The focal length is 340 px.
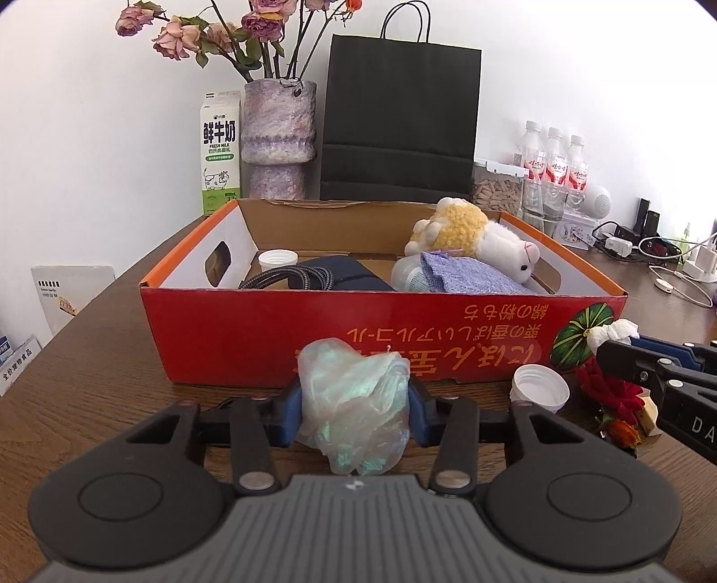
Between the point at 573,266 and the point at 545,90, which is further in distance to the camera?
the point at 545,90

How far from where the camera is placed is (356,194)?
54.1 cm

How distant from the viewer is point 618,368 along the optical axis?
138mm

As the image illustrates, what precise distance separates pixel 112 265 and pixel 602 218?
1.226m

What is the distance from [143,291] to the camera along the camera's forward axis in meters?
0.157

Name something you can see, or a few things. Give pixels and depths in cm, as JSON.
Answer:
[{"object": "red cardboard box", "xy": [246, 336], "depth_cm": 17.4}, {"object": "white tissue wad", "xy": [611, 334], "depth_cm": 15.0}, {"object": "crumpled iridescent plastic bag", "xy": [353, 403], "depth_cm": 12.2}, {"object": "red fabric rose", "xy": [609, 395], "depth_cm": 16.5}, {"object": "wooden table", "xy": [90, 381], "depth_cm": 18.1}, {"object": "white bottle cap", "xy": [540, 388], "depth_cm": 18.6}]

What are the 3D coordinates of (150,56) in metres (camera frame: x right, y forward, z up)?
(-0.453, 0.482, 0.536)

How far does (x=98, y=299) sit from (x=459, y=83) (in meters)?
0.592

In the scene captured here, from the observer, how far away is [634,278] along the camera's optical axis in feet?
1.433

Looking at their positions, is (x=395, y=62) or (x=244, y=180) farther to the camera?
(x=244, y=180)

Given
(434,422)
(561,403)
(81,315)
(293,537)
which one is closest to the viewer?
(293,537)

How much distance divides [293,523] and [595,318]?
23.3 cm

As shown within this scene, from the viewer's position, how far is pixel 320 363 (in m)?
0.140

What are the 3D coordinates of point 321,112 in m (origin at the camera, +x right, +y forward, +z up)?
(-0.063, 0.542, 0.342)

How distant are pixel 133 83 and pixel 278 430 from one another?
821 mm

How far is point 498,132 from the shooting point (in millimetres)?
583

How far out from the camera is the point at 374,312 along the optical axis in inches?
6.77

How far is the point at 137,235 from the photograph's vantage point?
0.683m
